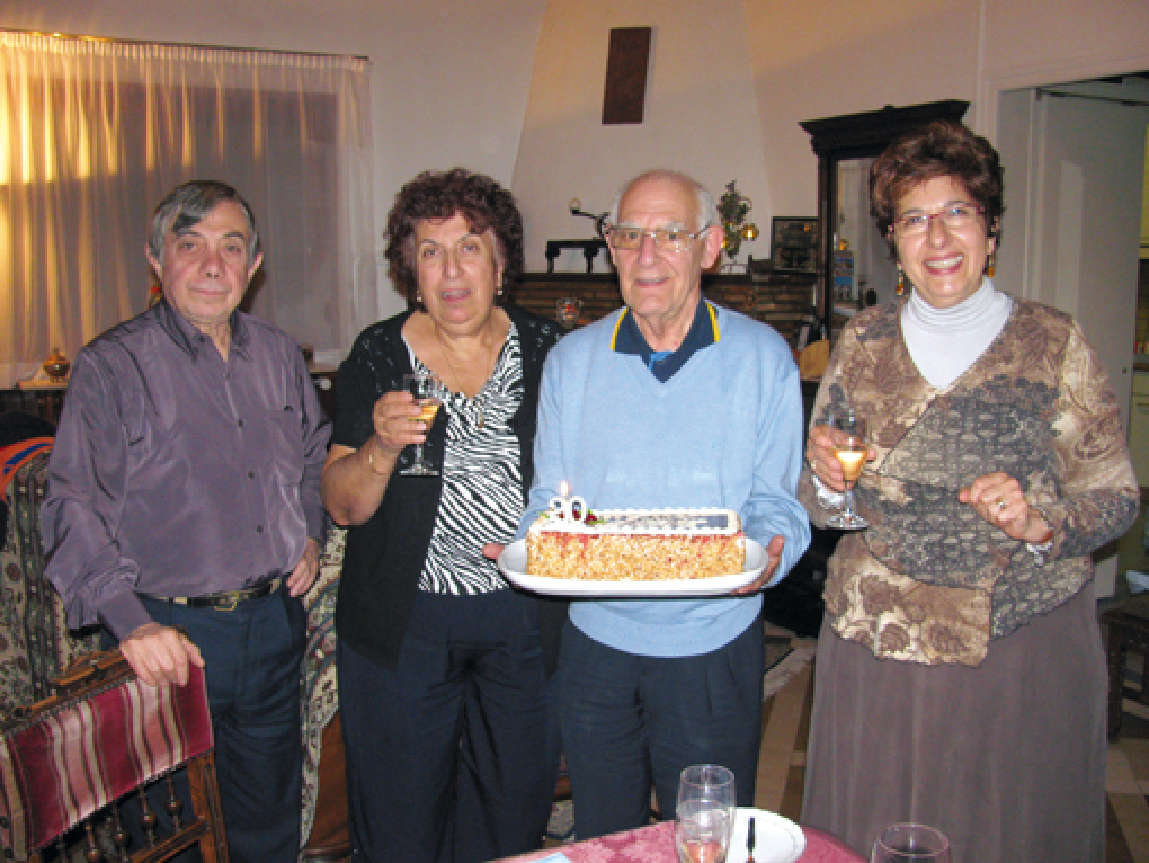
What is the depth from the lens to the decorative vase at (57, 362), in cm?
681.6
